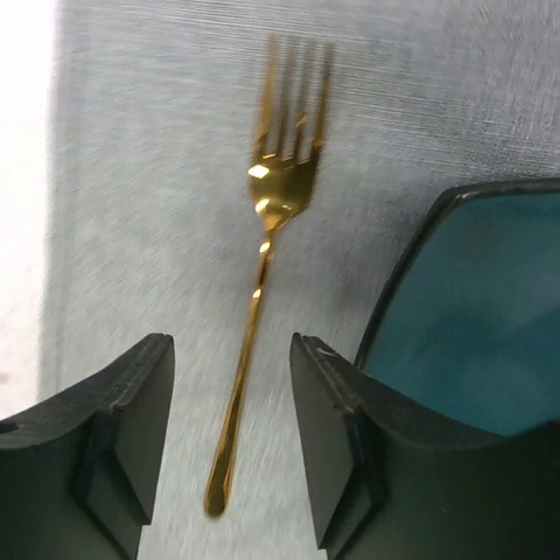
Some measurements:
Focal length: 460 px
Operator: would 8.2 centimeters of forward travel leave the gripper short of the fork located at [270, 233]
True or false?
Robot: false
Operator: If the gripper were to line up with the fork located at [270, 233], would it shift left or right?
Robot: right
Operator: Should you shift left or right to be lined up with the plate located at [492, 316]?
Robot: right
